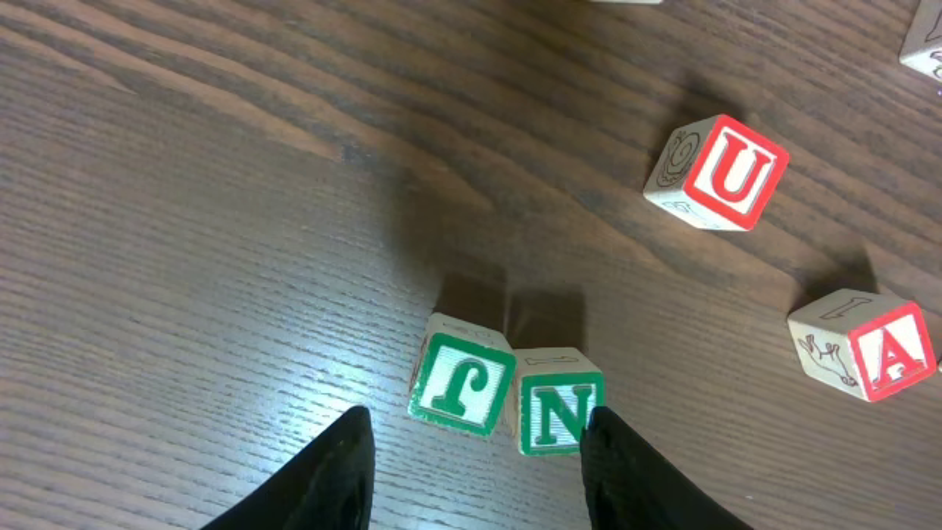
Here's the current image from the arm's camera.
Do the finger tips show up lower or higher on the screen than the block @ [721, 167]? Lower.
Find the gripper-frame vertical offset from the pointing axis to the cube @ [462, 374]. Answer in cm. Down: 2.9 centimeters.
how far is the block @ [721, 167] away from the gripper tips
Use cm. 12.6 centimeters.
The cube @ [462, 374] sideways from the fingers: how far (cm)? Left: 0.3 centimeters.
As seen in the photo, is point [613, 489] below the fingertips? Yes.
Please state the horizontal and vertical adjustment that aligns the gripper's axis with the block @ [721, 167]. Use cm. Right: 8.4 centimeters; up: 3.2 centimeters.
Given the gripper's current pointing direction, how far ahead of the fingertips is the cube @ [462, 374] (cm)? 5.5 centimeters.
